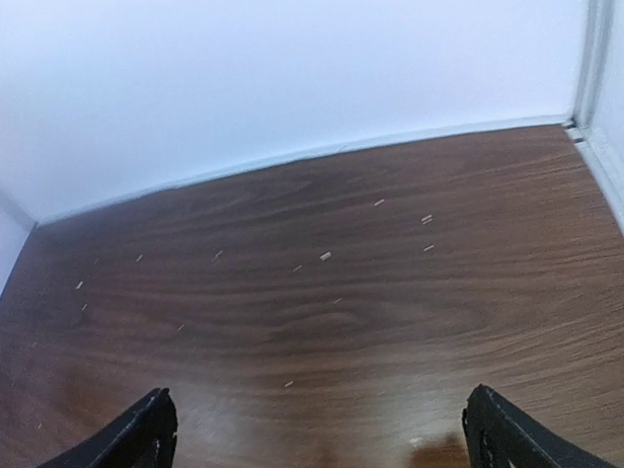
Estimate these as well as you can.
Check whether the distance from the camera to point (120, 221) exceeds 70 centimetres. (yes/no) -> no
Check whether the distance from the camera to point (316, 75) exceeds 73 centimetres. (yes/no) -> no
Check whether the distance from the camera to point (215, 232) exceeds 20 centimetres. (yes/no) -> yes
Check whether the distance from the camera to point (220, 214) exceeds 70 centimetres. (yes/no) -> no
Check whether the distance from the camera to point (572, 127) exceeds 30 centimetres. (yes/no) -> yes
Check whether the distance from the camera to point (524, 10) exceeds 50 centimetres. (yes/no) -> no
